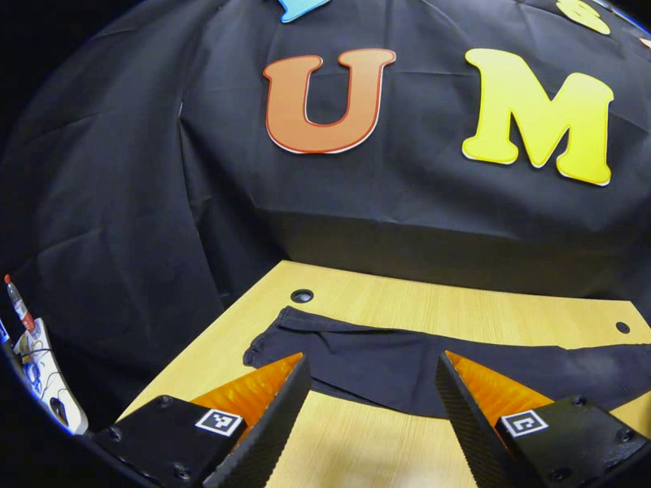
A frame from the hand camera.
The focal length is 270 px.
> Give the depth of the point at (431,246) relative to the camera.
534 mm
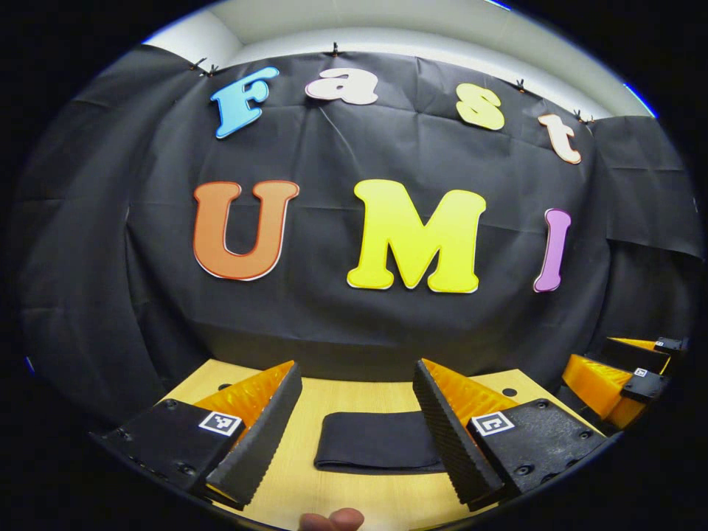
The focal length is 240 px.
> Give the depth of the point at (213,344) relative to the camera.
609 mm
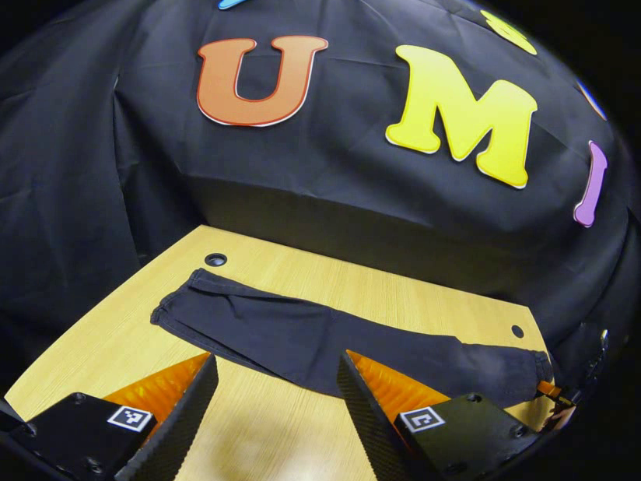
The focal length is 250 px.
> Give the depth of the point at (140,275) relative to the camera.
436 mm
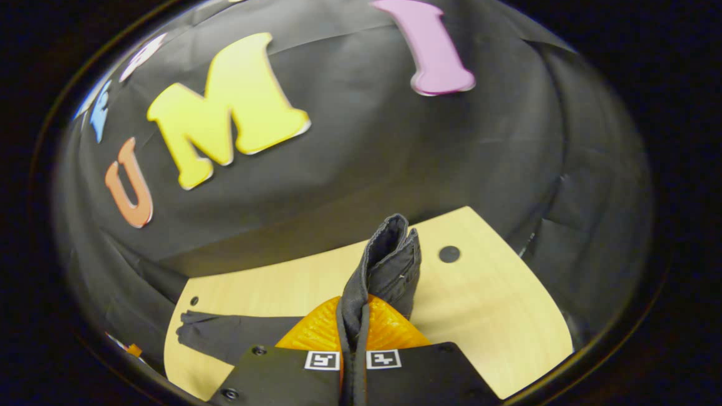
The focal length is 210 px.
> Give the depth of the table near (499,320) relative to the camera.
233 mm
